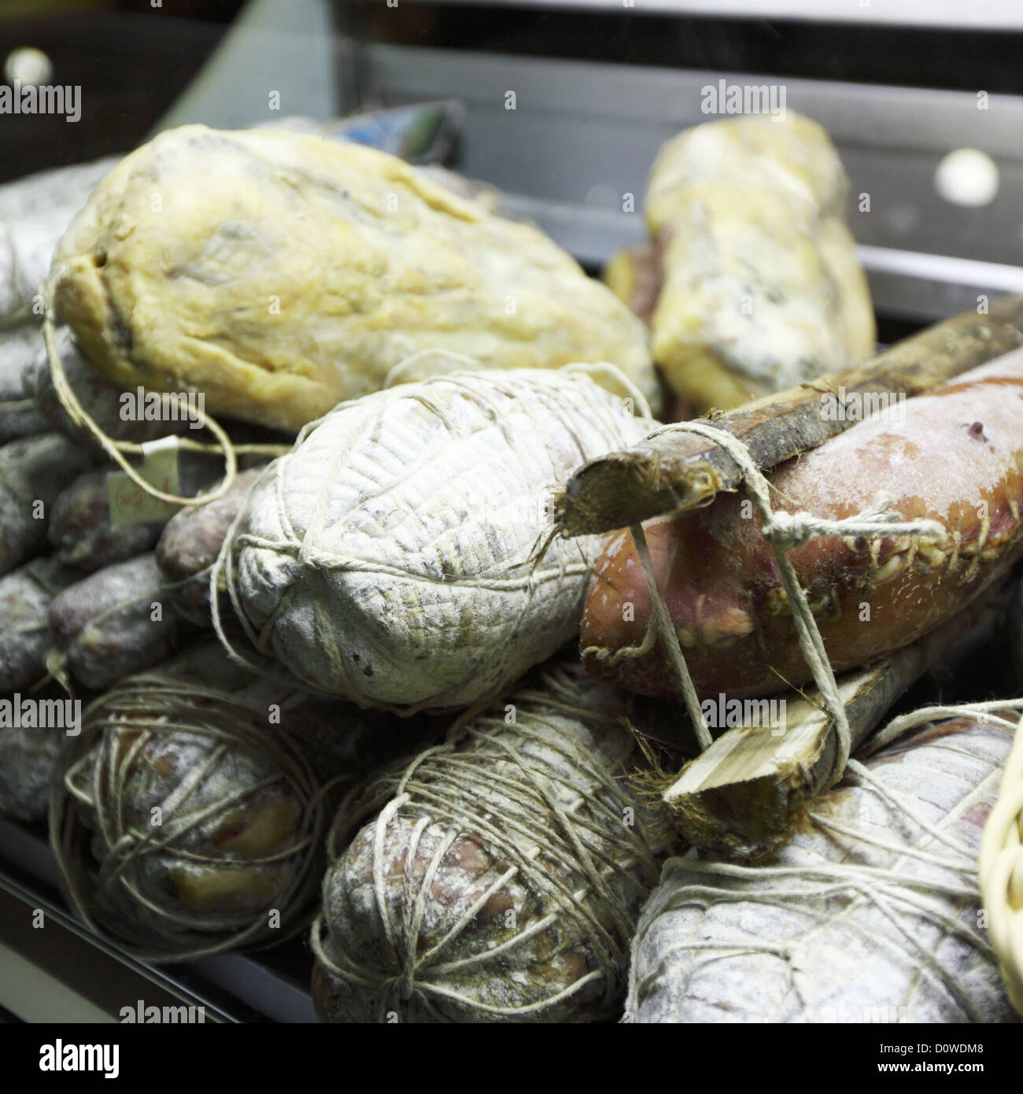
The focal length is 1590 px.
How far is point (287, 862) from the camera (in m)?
0.684
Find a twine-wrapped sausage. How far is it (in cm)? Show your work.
Position in the image: (421, 537)
Opposite edges: (238, 656), (638, 396)
Apparent size = √((638 - 238)² + (656 - 396)²) = 477 px
Real size ≈ 18.0 cm
Distance = focal length × real size / apparent size = 1590 × 18.0 / 477 = 60.0 cm
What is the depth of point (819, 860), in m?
0.541
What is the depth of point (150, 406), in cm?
69.1
